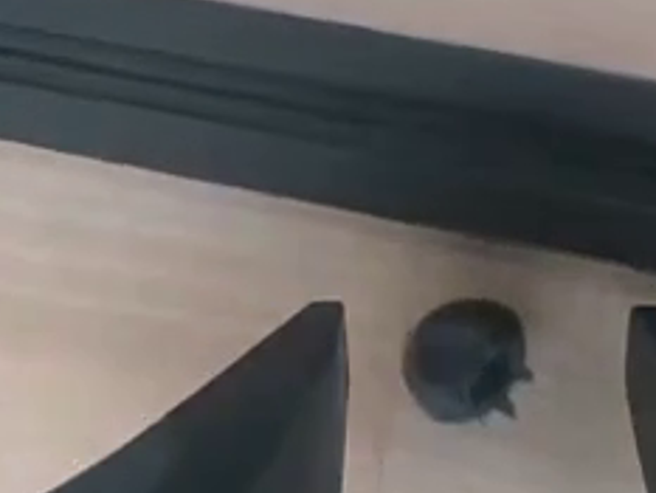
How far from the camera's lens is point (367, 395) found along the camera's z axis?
12.1 cm

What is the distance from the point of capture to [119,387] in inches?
5.10

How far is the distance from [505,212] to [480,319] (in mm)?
13

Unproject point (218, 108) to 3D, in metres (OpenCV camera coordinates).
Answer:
(-0.013, -0.017, 0.113)

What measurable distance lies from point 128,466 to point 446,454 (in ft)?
0.198

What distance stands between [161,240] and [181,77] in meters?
0.024

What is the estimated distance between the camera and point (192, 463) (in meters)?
0.068

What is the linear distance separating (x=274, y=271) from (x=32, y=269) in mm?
35

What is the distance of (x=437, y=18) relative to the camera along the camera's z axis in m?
0.112

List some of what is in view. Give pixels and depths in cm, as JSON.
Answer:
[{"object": "dark berry", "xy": [468, 367], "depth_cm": 10.9}]

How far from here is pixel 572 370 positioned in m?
0.113

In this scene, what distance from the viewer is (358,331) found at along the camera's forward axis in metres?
0.120

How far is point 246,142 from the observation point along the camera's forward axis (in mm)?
113

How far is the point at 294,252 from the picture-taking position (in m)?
0.120

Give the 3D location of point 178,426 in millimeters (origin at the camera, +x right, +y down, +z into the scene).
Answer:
(-11, 14, 74)

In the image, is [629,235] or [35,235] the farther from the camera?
[35,235]

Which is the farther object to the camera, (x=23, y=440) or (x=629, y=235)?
(x=23, y=440)
